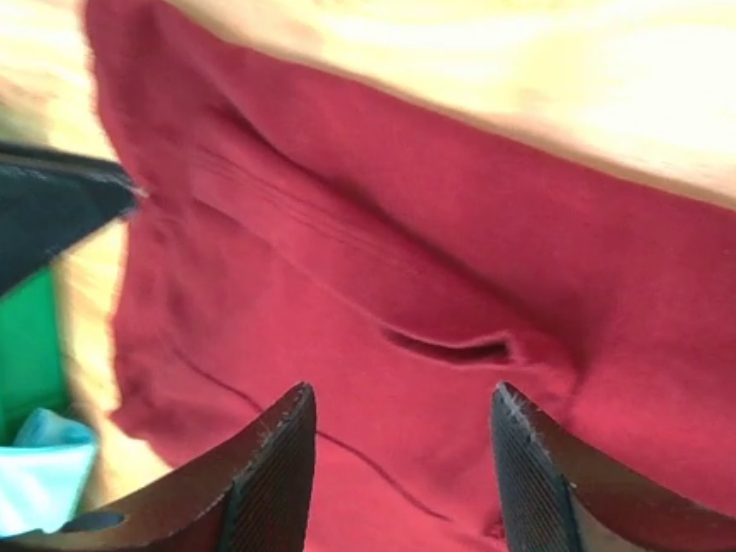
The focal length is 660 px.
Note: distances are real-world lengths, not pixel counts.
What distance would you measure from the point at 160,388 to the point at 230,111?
17.0 centimetres

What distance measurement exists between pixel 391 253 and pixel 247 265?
90 mm

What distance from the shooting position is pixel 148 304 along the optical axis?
37.5cm

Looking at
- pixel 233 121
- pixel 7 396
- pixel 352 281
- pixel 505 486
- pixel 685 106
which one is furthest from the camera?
pixel 7 396

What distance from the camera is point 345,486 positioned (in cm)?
28.9

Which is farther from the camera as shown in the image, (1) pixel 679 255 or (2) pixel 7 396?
(2) pixel 7 396

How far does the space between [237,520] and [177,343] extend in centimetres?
28.2

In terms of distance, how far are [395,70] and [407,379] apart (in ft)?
0.359

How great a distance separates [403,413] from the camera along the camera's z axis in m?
0.250

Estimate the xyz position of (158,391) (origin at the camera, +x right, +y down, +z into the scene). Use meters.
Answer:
(-0.117, 0.065, 0.374)

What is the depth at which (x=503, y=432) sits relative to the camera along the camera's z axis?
0.127m

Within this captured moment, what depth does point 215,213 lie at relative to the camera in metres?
0.301

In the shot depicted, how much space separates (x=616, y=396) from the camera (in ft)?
0.612

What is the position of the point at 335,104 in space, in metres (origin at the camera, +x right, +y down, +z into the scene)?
(-0.011, -0.060, 0.234)

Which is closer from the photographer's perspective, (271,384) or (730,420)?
(730,420)

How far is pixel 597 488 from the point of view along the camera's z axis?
0.083m

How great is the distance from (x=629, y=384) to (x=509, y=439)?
0.261 feet

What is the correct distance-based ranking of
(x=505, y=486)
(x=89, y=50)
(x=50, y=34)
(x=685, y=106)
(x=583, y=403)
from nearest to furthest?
(x=505, y=486) < (x=685, y=106) < (x=583, y=403) < (x=89, y=50) < (x=50, y=34)

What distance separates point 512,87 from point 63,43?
0.942ft

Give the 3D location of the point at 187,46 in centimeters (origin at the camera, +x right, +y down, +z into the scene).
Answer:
(-7.3, -9.4, 27.8)

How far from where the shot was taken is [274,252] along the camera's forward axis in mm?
277

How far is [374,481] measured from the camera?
272mm

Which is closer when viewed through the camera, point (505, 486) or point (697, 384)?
point (505, 486)
